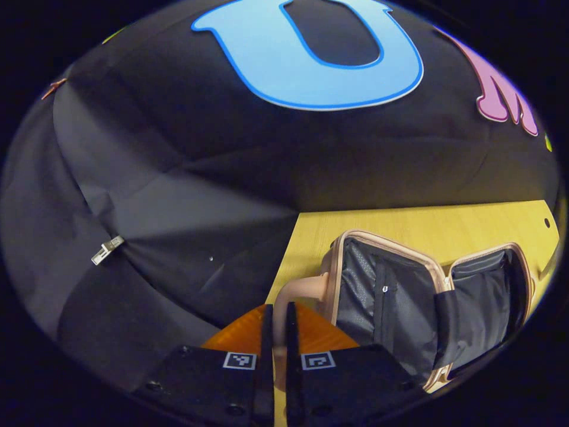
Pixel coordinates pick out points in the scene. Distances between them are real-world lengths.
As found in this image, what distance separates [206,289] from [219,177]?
344 millimetres

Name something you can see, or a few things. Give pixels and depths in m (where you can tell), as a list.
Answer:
- desk (435, 219): 0.341 m
- suitcase (423, 296): 0.177 m
- pink handle (297, 291)

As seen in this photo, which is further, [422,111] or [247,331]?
[422,111]

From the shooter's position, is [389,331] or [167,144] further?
[167,144]

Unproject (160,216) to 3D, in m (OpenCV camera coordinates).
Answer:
(-0.281, 0.005, 0.366)

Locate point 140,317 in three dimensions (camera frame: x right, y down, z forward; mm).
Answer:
(-361, 294, 300)

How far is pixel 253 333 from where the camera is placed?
8.8 centimetres

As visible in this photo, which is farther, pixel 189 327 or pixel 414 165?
pixel 189 327

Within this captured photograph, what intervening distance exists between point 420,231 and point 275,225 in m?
0.368

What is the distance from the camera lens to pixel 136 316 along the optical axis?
29.4 centimetres

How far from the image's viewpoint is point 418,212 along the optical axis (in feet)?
1.229

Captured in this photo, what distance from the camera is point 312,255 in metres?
0.399

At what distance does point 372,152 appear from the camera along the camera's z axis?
28.8 cm

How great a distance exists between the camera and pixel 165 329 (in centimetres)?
33.6

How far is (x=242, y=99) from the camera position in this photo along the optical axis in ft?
0.785

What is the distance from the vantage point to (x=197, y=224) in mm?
421

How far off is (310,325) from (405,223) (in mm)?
382

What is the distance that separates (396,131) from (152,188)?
49.4 centimetres
